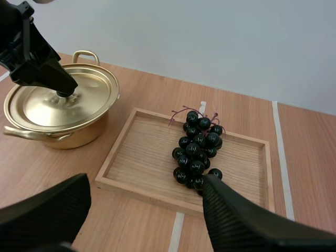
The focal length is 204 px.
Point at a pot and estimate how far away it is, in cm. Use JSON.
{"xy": [69, 131], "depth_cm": 28.9}
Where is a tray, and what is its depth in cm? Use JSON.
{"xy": [142, 158], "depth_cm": 34.0}
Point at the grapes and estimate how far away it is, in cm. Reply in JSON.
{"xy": [197, 150], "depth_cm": 29.3}
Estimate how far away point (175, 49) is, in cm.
44.2
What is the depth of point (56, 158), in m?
0.335
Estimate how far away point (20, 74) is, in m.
0.198
